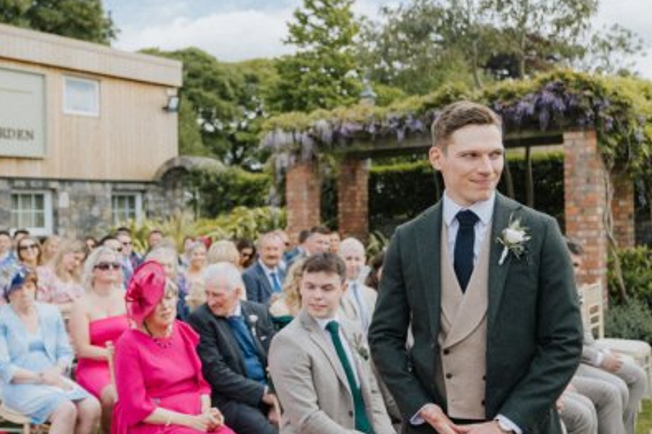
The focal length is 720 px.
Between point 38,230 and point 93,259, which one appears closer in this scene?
point 93,259

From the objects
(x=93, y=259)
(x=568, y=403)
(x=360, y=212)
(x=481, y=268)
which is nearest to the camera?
(x=481, y=268)

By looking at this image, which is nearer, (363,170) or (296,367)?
(296,367)

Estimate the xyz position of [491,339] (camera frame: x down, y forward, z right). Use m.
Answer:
(0.34, 2.09, 0.46)

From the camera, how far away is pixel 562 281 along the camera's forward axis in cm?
213

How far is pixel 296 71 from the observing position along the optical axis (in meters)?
28.2

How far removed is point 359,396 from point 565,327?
1532 mm

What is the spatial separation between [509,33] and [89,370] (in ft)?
49.6

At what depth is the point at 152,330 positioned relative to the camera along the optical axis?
12.9ft

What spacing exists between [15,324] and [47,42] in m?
10.5

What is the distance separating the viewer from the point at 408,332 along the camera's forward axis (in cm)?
245

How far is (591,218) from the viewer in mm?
9440

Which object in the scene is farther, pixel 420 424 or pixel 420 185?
pixel 420 185

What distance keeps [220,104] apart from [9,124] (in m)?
20.8

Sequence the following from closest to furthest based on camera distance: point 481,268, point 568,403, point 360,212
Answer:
point 481,268, point 568,403, point 360,212

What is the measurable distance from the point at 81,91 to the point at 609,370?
12.6 m

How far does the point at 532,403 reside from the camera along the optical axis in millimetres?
2045

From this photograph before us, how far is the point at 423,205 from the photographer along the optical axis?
15012mm

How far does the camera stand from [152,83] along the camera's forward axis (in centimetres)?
1624

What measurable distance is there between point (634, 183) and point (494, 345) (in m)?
10.3

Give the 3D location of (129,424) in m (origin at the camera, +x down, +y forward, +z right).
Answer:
(1.10, 3.76, -1.04)

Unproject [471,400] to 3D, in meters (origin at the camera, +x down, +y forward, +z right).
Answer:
(0.53, 2.14, 0.42)

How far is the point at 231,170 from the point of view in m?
17.3
